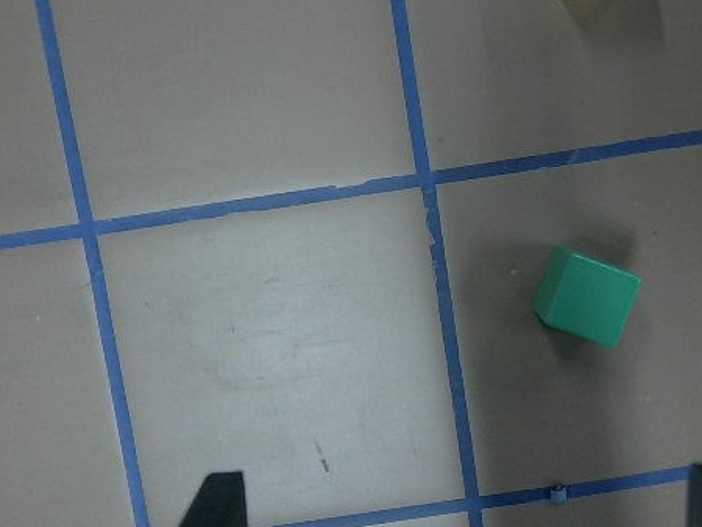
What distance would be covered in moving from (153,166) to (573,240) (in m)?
0.300

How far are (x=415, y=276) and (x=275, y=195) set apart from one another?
0.375 ft

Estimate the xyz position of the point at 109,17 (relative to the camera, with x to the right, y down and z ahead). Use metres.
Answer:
(-0.165, -0.169, 0.501)

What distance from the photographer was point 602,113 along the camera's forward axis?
484mm

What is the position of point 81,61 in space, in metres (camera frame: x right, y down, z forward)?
(-0.185, -0.140, 0.507)

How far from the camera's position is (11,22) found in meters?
0.506

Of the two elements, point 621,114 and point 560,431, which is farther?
point 560,431

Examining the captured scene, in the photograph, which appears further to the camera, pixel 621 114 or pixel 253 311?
pixel 253 311

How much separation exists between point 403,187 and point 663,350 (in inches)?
8.68

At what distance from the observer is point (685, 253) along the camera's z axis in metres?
0.495

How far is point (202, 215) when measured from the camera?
0.517 meters

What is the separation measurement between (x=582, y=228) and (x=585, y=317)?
0.070m

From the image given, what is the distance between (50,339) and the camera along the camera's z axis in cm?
53.9

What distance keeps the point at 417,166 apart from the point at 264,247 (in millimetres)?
122

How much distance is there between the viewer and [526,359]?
516mm

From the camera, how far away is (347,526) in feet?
1.790

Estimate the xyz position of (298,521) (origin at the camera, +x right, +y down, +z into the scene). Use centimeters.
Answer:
(-3.8, 18.9, 54.8)

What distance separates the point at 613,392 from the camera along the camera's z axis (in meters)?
0.515

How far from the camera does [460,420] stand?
1.727 ft

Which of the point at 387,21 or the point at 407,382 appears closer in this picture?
the point at 387,21

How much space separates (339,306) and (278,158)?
113 millimetres
